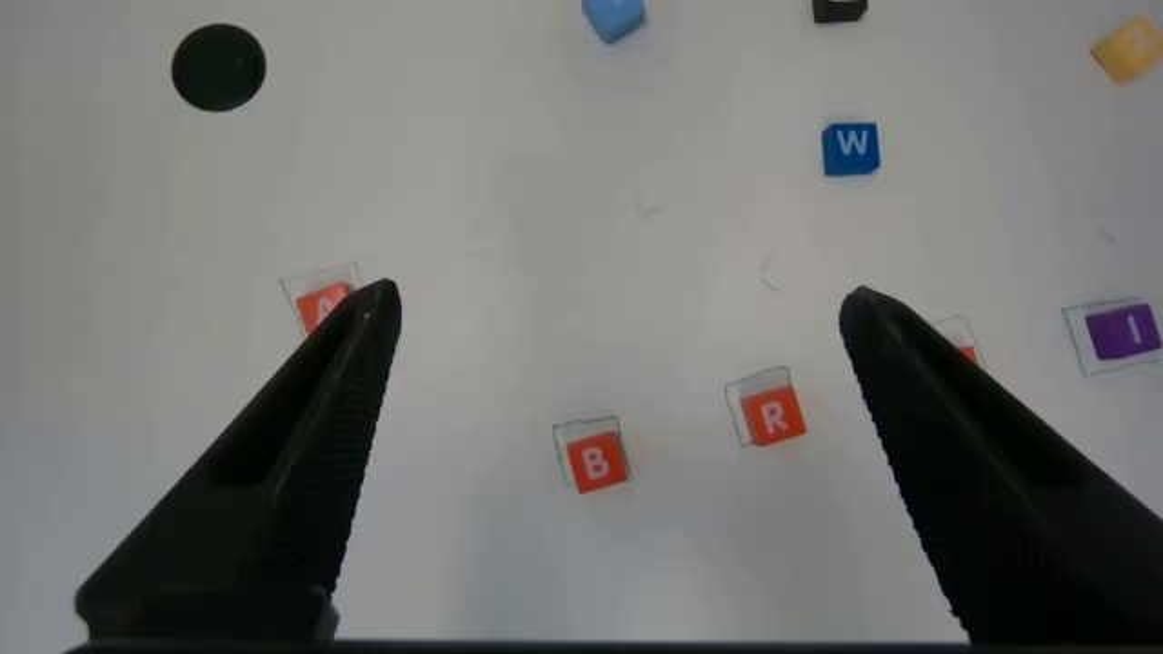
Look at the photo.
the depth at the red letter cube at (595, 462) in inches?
about 13.4 in
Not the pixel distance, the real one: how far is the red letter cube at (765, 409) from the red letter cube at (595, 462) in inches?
about 4.2 in
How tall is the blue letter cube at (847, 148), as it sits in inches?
about 0.6 in
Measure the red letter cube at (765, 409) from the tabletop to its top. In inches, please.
about 0.6 in
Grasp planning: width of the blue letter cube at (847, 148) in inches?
about 1.3 in
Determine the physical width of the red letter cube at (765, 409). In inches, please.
about 1.5 in
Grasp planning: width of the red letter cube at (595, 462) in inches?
about 1.2 in
